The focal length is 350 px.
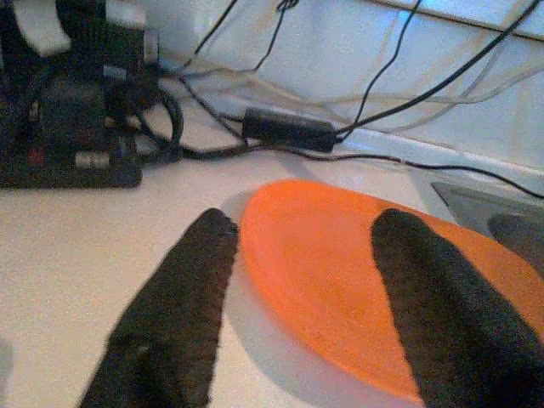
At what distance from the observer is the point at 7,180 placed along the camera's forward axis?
0.256m

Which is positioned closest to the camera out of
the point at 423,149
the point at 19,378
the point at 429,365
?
the point at 429,365

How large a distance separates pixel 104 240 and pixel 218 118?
29.4cm

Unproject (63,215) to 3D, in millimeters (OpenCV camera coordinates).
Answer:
(-155, 8, 252)

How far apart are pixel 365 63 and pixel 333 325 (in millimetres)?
399

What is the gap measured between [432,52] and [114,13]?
1.338 ft

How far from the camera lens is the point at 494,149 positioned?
523 millimetres

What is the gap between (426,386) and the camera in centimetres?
6.9

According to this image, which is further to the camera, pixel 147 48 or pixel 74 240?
pixel 147 48

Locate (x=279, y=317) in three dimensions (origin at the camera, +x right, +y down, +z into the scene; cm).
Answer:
(0.3, 6.3, 19.2)

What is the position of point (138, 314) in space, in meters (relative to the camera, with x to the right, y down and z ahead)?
(-0.025, 0.020, 0.063)

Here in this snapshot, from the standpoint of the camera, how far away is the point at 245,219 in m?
0.269

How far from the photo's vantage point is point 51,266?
0.683ft

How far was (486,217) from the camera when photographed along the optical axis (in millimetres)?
422

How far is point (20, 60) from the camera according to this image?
38.9 centimetres

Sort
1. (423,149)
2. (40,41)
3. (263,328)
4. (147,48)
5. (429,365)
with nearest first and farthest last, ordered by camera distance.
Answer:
(429,365), (263,328), (40,41), (147,48), (423,149)

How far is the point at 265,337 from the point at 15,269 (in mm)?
151

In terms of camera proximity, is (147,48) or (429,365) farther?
(147,48)

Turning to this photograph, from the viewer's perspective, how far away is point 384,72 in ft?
1.576

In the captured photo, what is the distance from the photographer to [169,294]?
66mm

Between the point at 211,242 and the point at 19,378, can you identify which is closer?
the point at 211,242

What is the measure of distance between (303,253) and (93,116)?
192 mm

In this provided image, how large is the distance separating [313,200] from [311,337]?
6.23 inches
